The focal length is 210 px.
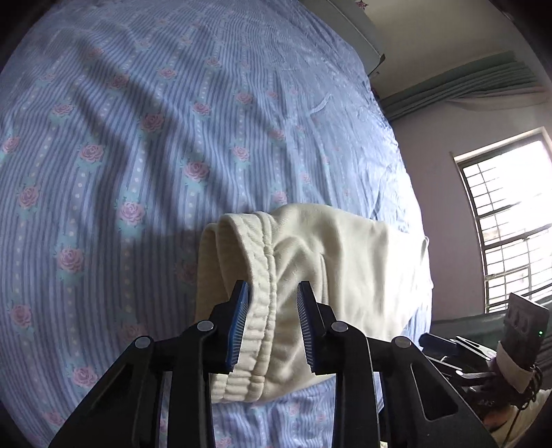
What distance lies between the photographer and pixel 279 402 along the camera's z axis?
0.590 ft

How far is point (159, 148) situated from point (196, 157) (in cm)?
3.6

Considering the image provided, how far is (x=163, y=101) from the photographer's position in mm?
161

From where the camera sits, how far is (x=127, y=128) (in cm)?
13.7

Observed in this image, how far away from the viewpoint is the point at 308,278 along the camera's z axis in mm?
182

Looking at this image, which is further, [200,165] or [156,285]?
[200,165]

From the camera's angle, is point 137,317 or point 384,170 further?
point 384,170

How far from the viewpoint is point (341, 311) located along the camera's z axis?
0.699ft

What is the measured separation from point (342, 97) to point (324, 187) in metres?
0.427

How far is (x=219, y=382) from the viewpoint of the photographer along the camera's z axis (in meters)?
0.116

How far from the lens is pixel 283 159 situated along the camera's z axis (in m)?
0.256

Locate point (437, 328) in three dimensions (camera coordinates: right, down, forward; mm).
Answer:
(1416, 815, 1282)

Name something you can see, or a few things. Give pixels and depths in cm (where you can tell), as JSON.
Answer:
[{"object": "barred window", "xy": [507, 221]}, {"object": "ribbed waistband", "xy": [255, 331], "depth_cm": 13.3}, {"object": "sheet", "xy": [138, 138], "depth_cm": 14.3}]

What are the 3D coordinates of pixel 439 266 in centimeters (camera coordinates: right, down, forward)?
(144.0, 28.8, 141.0)

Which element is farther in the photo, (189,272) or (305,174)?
(305,174)

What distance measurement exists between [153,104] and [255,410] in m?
0.320

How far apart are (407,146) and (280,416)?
7.395 ft

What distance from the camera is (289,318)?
0.156 meters
